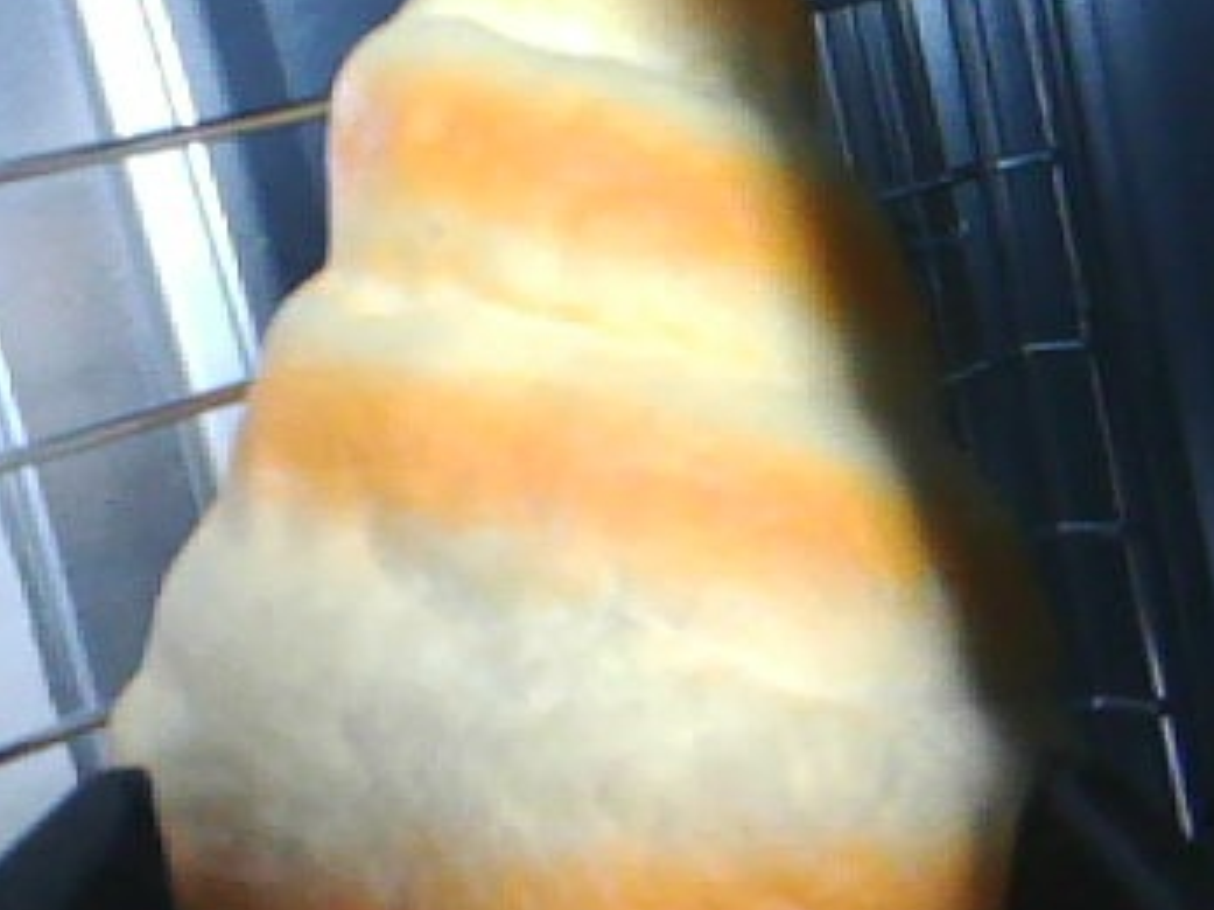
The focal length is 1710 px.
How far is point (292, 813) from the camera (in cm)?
11.0
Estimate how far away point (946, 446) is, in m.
0.123
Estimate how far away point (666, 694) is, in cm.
10.6
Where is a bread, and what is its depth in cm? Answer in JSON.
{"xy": [589, 698], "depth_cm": 10.6}
